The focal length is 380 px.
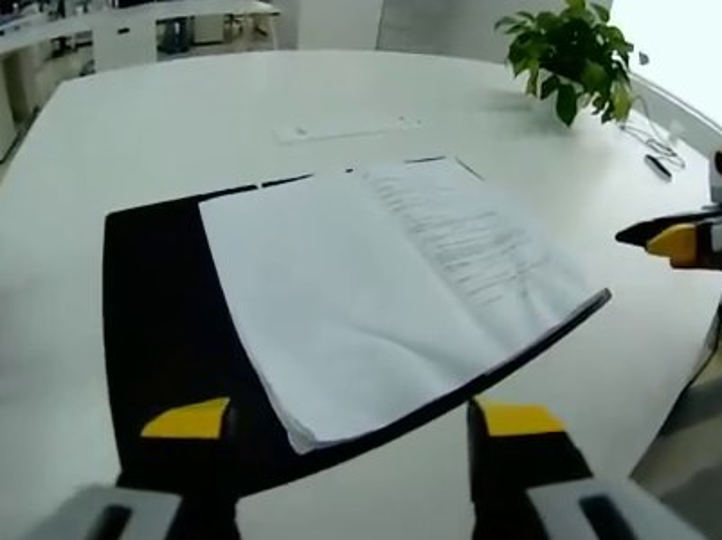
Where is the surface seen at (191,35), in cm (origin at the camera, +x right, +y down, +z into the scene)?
(-210.3, -286.2, 369.6)

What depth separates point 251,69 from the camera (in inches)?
31.38

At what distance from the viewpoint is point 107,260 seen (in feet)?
1.017

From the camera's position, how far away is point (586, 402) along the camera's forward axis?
0.275 metres

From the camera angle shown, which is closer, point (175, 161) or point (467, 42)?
point (175, 161)

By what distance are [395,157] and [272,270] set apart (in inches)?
11.51

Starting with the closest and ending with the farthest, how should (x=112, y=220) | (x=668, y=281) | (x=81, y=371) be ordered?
(x=81, y=371), (x=112, y=220), (x=668, y=281)

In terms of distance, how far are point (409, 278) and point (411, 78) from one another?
0.758 meters

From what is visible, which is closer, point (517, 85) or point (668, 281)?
point (668, 281)

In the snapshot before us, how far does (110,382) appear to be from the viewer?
0.751 ft

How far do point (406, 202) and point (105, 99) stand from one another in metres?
0.659

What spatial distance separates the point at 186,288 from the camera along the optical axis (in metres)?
0.306

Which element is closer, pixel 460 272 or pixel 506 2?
pixel 460 272

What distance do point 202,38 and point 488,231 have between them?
5003 millimetres

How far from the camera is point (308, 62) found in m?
0.897

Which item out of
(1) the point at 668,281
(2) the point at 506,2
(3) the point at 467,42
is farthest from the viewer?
(3) the point at 467,42

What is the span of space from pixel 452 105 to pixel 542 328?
626mm

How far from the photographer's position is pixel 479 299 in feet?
1.103

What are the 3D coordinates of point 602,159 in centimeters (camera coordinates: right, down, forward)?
(56.3, -24.0, 72.4)

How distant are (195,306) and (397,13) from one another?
12.268 feet

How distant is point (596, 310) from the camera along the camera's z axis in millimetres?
359

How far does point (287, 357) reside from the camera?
0.273 m

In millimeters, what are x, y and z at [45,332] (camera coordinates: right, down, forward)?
(-267, 62, 239)
